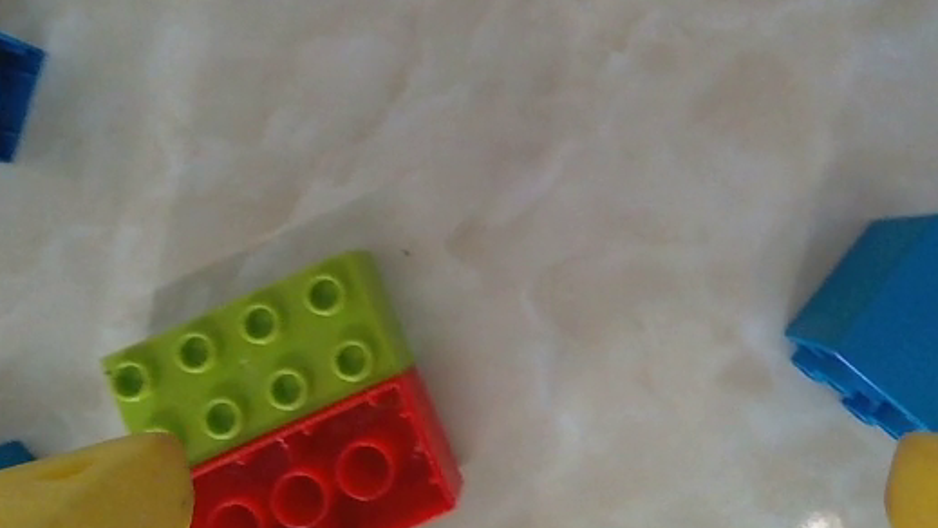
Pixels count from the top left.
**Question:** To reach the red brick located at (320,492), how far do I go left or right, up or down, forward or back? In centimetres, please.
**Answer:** left 5 cm, down 6 cm, forward 5 cm

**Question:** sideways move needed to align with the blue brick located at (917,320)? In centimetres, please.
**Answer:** right 8 cm

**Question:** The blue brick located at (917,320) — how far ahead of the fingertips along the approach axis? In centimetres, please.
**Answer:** 5 cm

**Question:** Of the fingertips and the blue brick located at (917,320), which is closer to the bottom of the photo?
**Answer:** the fingertips

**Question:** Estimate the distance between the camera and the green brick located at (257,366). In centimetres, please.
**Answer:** 16 cm

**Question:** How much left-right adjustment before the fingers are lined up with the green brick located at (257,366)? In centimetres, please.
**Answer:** left 6 cm

